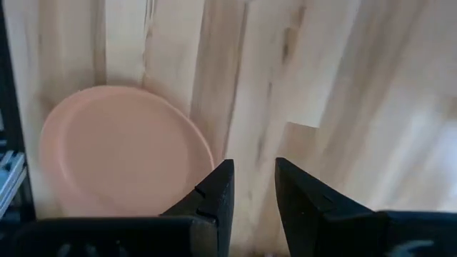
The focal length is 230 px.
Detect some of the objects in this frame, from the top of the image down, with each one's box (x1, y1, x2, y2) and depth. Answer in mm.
black metal frame: [0, 1, 36, 223], 300 mm
pink plate: [40, 86, 214, 216], 261 mm

